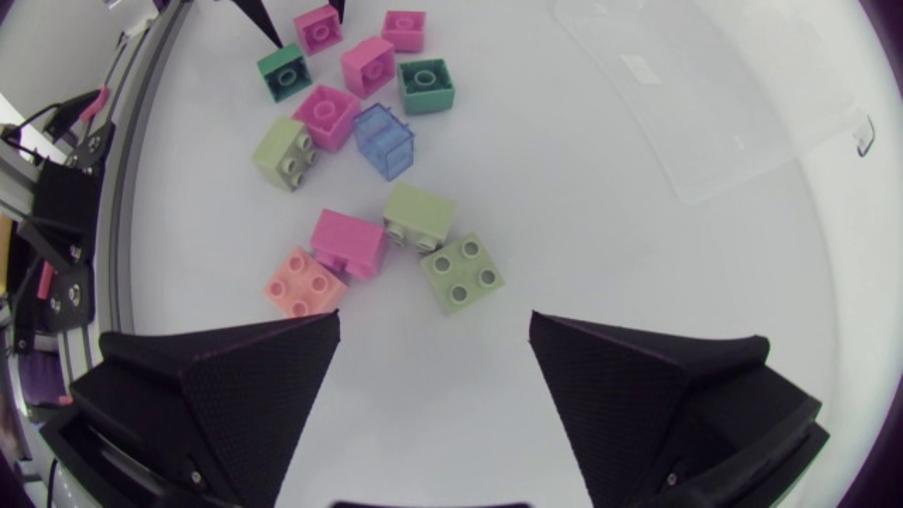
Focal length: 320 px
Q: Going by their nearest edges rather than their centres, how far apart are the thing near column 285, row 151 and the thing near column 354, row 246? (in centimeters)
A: 3.6 centimetres.
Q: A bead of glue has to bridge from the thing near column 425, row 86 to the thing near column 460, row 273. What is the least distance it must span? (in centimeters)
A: 8.9 centimetres.
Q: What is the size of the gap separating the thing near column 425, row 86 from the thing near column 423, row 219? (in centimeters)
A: 6.3 centimetres.
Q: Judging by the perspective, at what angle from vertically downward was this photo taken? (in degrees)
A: 15 deg.
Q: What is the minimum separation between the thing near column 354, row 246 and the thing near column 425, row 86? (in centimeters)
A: 8.2 centimetres.
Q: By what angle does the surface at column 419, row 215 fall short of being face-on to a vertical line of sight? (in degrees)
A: 9 deg.
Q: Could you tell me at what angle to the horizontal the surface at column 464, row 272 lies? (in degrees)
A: 2 deg.
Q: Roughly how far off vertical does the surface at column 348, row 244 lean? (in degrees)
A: 88 deg.
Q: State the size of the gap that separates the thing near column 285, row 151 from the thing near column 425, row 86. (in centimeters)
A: 5.8 centimetres.
